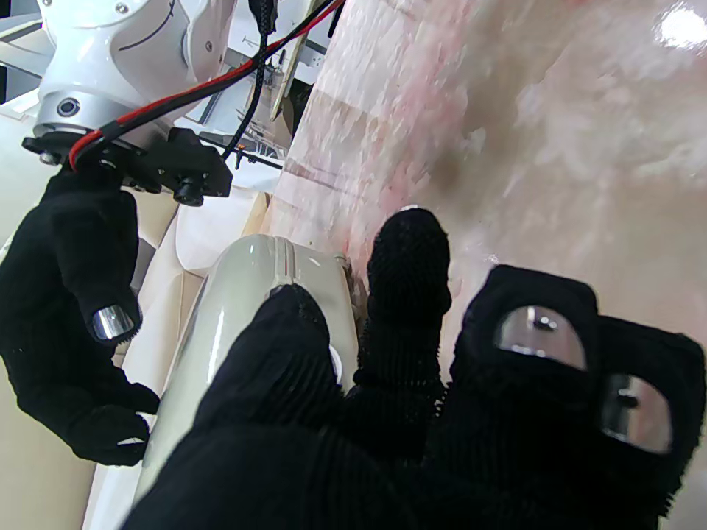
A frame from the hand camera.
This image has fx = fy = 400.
Operator: Where along the depth axis is the spot at pixel (70, 154), counting from the camera?
1) 97 mm
2) 226 mm
3) 148 mm
Robot: 2
Operator: What is the Euclidean distance between the spot at pixel (502, 260) and the spot at pixel (95, 103)?
1) 418 mm
2) 239 mm
Robot: 2
Operator: the depth at the spot at pixel (325, 223)?
1) 431 mm
2) 126 mm
3) 233 mm
4) 797 mm
Robot: 1
Operator: I want the one farther from the camera, the spot at pixel (502, 260) or the spot at pixel (638, 284).
1) the spot at pixel (502, 260)
2) the spot at pixel (638, 284)
Robot: 1
Operator: What is the depth separation between the spot at pixel (488, 129) and the spot at pixel (164, 352), the farther of the two?
1) 301 mm
2) 439 mm
3) 141 mm
4) 206 mm
Robot: 2
Operator: Compute the depth of the spot at pixel (95, 103) in camera coordinates.
1) 440 mm
2) 232 mm
Robot: 2
